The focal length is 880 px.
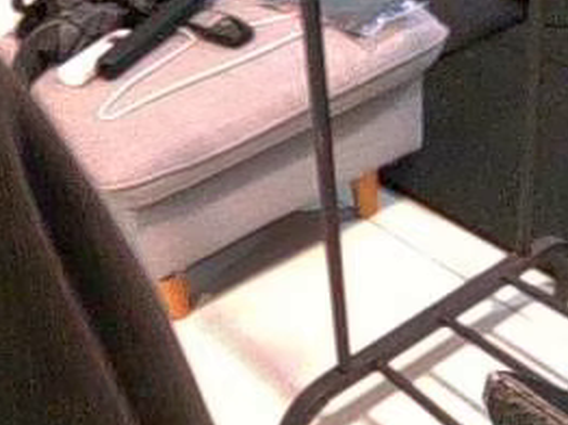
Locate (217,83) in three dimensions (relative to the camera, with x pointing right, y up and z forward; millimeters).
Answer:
(-80, 151, 1044)

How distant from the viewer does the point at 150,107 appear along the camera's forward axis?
1.02 metres

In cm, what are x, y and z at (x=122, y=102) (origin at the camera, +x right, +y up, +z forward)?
(-19.1, 12.9, 102.8)

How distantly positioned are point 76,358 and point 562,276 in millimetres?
1013

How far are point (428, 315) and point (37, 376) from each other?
887 mm

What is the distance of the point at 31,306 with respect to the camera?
0.09m

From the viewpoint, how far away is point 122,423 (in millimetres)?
100

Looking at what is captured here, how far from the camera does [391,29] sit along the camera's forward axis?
1.07 meters

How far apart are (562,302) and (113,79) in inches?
22.85

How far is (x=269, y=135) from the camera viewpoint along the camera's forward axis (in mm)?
1016

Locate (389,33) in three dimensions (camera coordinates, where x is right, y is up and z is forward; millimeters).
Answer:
(118, 207, 1066)

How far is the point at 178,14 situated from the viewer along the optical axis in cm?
111.3

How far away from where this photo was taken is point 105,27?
1.11 m

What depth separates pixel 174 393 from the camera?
115 mm

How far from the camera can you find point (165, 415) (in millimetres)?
112
